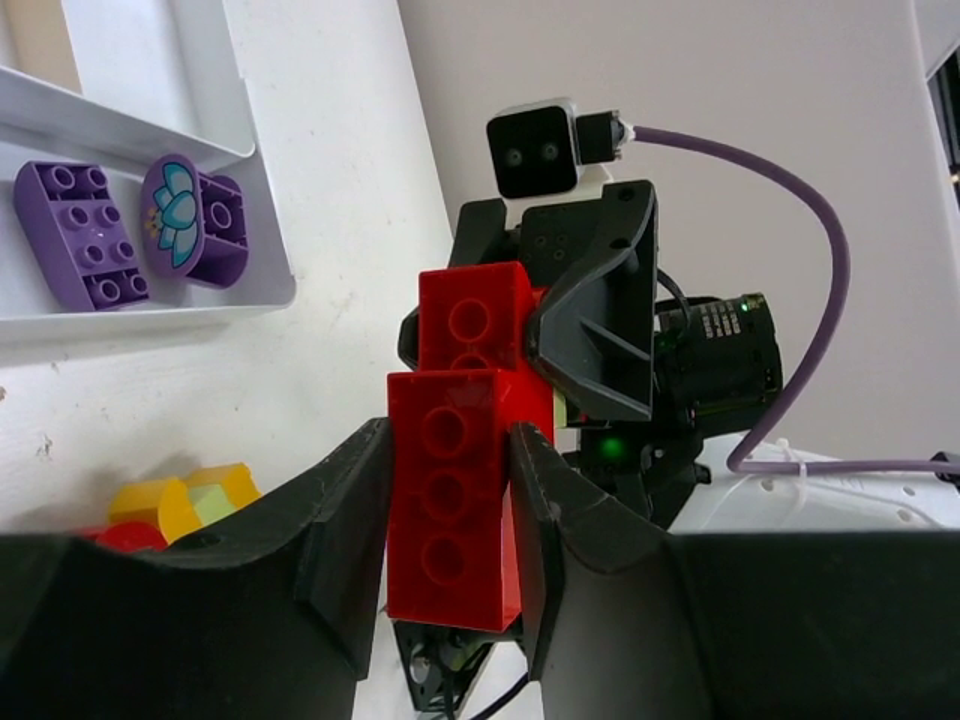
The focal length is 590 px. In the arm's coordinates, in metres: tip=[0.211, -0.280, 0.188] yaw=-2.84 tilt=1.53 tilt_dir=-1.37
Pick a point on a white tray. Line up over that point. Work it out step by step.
White tray: pixel (48, 123)
Where the gripper would land: (460, 432)
Error right in the picture ≈ -0.057 m
Error up in the picture ≈ 0.154 m
Picture right, in the arm's axes = (cos(yaw), sin(yaw)) = (cos(-2.84), sin(-2.84)) = (-0.955, -0.297)
Picture up, in the arm's axes = (-sin(yaw), cos(yaw)) = (0.297, -0.955)
Move = error right × picture right + error up × picture up = -0.057 × (-0.955, -0.297) + 0.154 × (0.297, -0.955) = (0.100, -0.130) m
Target = tip + move = (0.211, -0.280) + (0.100, -0.130) = (0.311, -0.410) m
Length of the move = √(0.100² + (-0.130)²) = 0.164 m
Lined up to begin with (within 0.02 m)? 0.164 ≥ 0.02, so no
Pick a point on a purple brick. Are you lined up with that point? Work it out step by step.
Purple brick: pixel (68, 216)
Where the gripper would land: (460, 432)
Error right in the picture ≈ -0.038 m
Error up in the picture ≈ 0.112 m
Picture right, in the arm's axes = (cos(yaw), sin(yaw)) = (cos(-2.84), sin(-2.84)) = (-0.955, -0.297)
Picture up, in the arm's axes = (-sin(yaw), cos(yaw)) = (0.297, -0.955)
Move = error right × picture right + error up × picture up = -0.038 × (-0.955, -0.297) + 0.112 × (0.297, -0.955) = (0.070, -0.096) m
Target = tip + move = (0.211, -0.280) + (0.070, -0.096) = (0.281, -0.376) m
Length of the move = √(0.070² + (-0.096)²) = 0.119 m
Lined up (within 0.02 m)? 0.119 ≥ 0.02, so no
